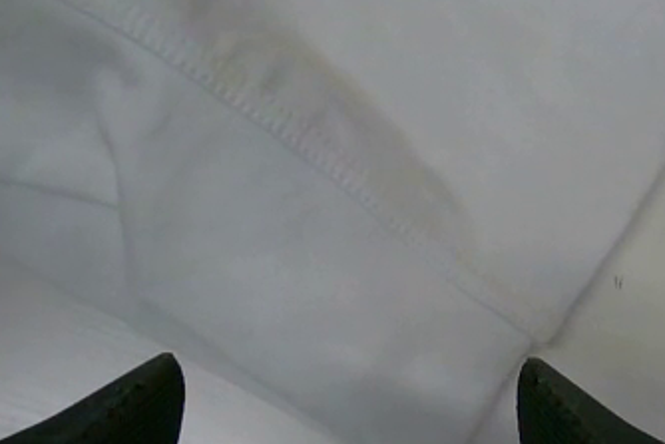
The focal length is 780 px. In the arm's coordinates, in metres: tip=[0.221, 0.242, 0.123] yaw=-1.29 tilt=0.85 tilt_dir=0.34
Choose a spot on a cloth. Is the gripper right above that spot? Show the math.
Cloth: at (323, 86)
Where the gripper would land: (384, 323)
Error right in the image ≈ -0.020 m
Error up in the image ≈ 0.078 m
Image right, in the arm's axes = (cos(yaw), sin(yaw)) = (cos(-1.29), sin(-1.29)) = (0.277, -0.961)
Image up, in the arm's axes = (-sin(yaw), cos(yaw)) = (0.961, 0.277)
Move = error right × image right + error up × image up = -0.020 × (0.277, -0.961) + 0.078 × (0.961, 0.277) = (0.069, 0.041) m
New position = tip + move = (0.221, 0.242) + (0.069, 0.041) = (0.290, 0.283) m
Length of the move = √(0.069² + 0.041²) = 0.080 m
Lined up (within 0.02 m)? 0.080 ≥ 0.02, so no
